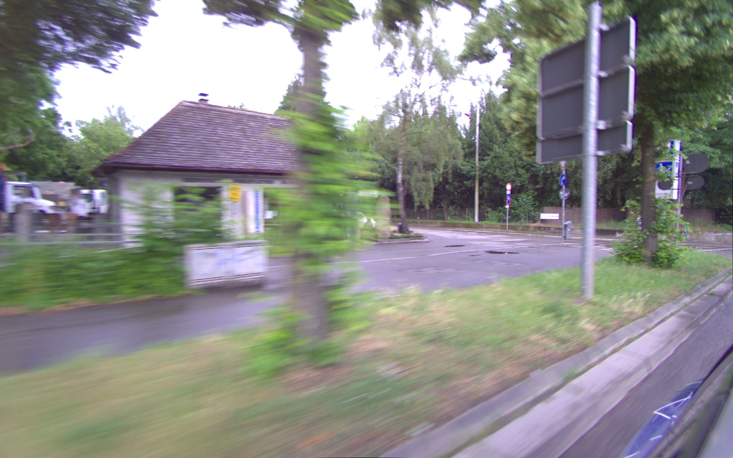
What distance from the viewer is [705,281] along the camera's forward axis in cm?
795

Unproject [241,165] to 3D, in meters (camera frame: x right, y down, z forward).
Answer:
(-4.60, -2.17, 14.54)

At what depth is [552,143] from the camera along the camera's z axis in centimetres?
701

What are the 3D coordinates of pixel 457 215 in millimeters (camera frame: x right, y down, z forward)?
(9394, -853, 37096)

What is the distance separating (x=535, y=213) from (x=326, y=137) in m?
31.1

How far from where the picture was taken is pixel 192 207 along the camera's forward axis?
22.7 feet

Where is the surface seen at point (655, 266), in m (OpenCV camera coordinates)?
(7.33, 1.01, 9.45)

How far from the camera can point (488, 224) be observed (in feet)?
107

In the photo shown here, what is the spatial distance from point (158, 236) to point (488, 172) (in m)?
30.3

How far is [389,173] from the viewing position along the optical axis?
39.9 meters

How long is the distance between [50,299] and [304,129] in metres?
4.86

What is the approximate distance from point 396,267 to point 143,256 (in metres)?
6.10

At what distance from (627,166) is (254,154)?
95.3ft

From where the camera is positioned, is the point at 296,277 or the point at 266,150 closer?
the point at 296,277

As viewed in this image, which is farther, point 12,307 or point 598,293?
point 598,293

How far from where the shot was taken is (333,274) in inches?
353

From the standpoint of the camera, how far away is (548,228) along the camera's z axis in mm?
29406

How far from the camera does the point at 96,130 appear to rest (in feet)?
185

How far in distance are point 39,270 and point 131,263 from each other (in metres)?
1.16

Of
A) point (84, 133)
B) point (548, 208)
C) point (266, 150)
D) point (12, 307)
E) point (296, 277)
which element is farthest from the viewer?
point (84, 133)

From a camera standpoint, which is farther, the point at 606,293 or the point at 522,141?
the point at 522,141

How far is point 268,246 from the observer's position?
10.2 feet

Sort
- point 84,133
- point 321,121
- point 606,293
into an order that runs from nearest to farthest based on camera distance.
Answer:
1. point 321,121
2. point 606,293
3. point 84,133
